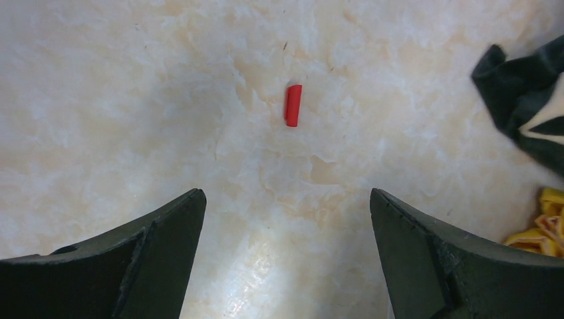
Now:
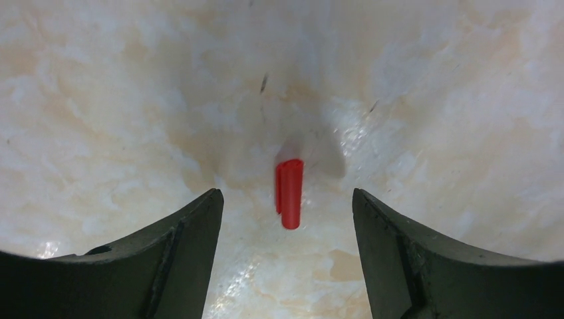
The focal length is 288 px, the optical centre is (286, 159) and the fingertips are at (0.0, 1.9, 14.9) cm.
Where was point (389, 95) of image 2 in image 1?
[339, 64]
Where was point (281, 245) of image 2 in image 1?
[283, 146]
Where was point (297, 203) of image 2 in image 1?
[297, 110]
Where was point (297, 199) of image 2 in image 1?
[297, 108]
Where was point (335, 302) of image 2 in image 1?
[313, 203]
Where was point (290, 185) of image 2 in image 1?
[294, 99]
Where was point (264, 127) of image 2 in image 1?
[282, 67]
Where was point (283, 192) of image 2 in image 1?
[290, 102]
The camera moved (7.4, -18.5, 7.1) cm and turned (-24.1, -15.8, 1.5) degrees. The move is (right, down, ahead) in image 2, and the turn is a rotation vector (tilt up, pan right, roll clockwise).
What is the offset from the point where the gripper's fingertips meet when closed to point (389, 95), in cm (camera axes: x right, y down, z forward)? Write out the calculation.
Same point in image 1: (339, 64)
Lens distortion: small
Corrected for the turn = (339, 64) rotated by (24.1, 15.8, -1.5) degrees = (456, -132)
Shift in y = -132 − 95 = -227 px
Pixels from centre = -132 − 159 = -291 px
Depth = (focal length × move down − pixels from centre × move ahead) / shift = (288 × (-18.5) − (-291) × 7.1) / (-227) = (-5328 − (-2066.1)) / (-227) = -3261.9 / (-227) = 14.4 cm
Right of the camera = (x − centre x) × depth / focal length = (389 − 286) × 14.4 / 288 = 5.2 cm
Down from the camera = (y − centre y) × depth / focal length = (95 − 159) × 14.4 / 288 = -3.2 cm
Offset = (right, down, depth) − fingertips = (5.2, -3.2, 14.4) − (0.0, 1.9, 14.9) = (5.2, -5.1, -0.5) cm
Is that point where the fingertips would close? no
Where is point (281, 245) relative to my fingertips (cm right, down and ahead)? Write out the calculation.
Same point in image 1: (283, 146)
Lens distortion: small
Corrected for the turn = (283, 146) rotated by (24.1, 15.8, -1.5) degrees = (368, 9)
Shift in y = 9 − 245 = -236 px
Pixels from centre = 9 − 159 = -150 px
Depth = (focal length × move down − pixels from centre × move ahead) / shift = (288 × (-18.5) − (-150) × 7.1) / (-236) = (-5328 − (-1065)) / (-236) = -4263 / (-236) = 18.1 cm
Right of the camera = (x − centre x) × depth / focal length = (281 − 286) × 18.1 / 288 = -0.3 cm
Down from the camera = (y − centre y) × depth / focal length = (245 − 159) × 18.1 / 288 = 5.4 cm
Offset = (right, down, depth) − fingertips = (-0.3, 5.4, 18.1) − (0.0, 1.9, 14.9) = (-0.3, 3.5, 3.2) cm
Is that point where the fingertips would close? no
